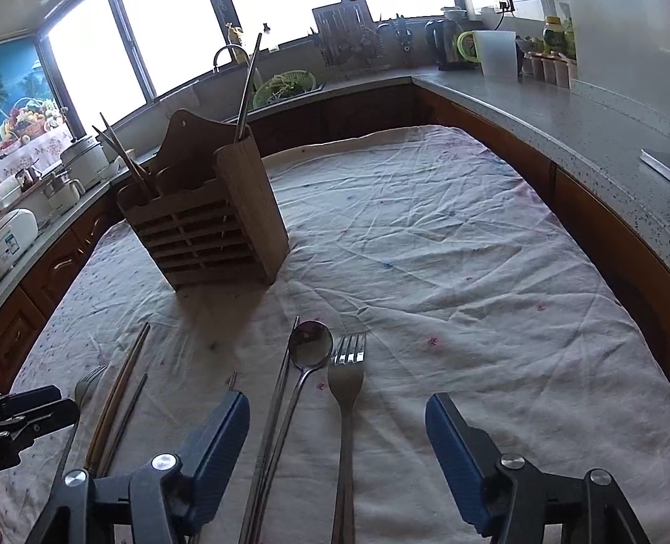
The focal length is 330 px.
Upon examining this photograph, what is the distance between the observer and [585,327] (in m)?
0.180

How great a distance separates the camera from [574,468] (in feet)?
0.384

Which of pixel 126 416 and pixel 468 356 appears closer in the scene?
pixel 468 356

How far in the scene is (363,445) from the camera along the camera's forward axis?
17.0cm

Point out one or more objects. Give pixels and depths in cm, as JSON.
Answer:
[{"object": "white flowered cloth", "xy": [462, 276], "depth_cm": 25.5}, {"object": "spoon", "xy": [309, 350], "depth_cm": 22.6}, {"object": "fork", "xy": [344, 425], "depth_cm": 18.3}]

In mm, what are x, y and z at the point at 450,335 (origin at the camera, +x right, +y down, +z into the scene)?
(79, 43, 213)

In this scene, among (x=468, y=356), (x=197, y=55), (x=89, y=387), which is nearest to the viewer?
(x=468, y=356)

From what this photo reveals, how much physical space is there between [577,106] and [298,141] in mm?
1014

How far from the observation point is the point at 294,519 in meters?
0.142

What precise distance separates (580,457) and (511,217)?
23.9 centimetres

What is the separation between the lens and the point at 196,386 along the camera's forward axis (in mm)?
238

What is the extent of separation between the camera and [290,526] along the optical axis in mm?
139

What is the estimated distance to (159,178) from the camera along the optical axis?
26.8 cm

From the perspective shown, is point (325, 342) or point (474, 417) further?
point (325, 342)

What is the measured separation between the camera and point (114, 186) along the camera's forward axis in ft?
4.301

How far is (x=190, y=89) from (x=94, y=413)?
1.849 meters

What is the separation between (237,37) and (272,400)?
6.181 feet

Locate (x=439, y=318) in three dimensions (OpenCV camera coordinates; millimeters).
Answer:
(75, 33, 228)
